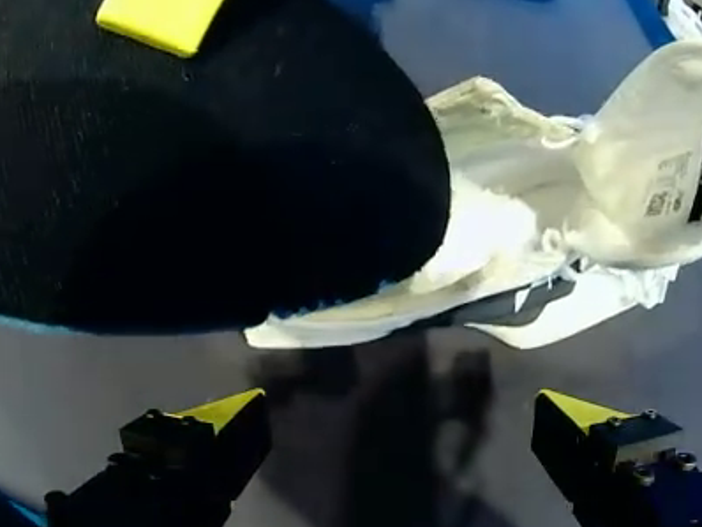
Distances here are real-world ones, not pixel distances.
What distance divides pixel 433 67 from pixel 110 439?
354 millimetres

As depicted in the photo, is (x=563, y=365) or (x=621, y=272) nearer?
(x=621, y=272)

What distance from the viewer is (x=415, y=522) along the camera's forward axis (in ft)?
0.60

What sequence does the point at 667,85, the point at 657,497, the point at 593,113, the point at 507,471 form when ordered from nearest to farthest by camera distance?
1. the point at 657,497
2. the point at 667,85
3. the point at 507,471
4. the point at 593,113

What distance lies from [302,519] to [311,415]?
0.07 m

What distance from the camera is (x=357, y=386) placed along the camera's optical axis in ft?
0.67

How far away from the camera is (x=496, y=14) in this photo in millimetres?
255

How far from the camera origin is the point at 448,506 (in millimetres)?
185

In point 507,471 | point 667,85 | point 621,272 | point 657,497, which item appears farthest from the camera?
point 507,471

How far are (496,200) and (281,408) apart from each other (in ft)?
0.56

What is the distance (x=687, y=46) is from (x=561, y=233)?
0.08 metres

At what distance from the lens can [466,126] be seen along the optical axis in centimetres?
12.2

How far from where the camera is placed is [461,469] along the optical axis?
7.47 inches

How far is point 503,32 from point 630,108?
22.1cm

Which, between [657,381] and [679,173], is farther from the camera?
[657,381]

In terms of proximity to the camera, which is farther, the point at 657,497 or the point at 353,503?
the point at 353,503

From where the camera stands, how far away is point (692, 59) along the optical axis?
0.06 meters

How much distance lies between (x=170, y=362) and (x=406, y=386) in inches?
5.72

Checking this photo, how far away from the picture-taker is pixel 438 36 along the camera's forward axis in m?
0.25

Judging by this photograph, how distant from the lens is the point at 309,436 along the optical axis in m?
0.20

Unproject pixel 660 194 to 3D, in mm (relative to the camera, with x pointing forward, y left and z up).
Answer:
(87, -97, 22)

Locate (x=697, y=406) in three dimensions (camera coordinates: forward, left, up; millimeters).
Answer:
(182, -267, -119)

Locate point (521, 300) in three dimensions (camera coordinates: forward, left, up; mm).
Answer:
(148, -72, -16)
